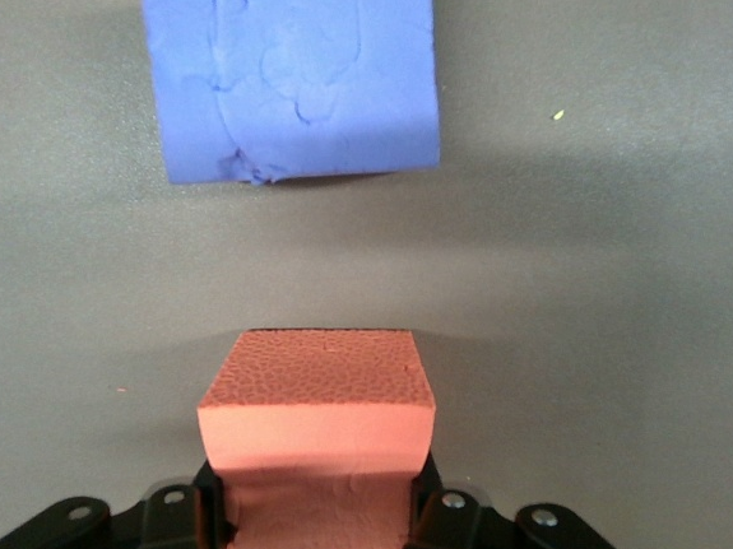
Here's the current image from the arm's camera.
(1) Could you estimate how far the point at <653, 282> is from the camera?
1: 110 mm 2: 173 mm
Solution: 2
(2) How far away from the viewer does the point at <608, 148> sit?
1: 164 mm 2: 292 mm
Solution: 1
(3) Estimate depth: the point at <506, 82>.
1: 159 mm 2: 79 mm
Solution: 1
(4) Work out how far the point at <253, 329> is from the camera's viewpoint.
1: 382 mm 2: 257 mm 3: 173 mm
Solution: 3
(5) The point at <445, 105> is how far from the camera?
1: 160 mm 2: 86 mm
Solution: 1
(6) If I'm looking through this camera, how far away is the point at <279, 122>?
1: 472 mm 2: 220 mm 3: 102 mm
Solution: 3
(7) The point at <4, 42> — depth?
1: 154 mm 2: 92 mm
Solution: 1
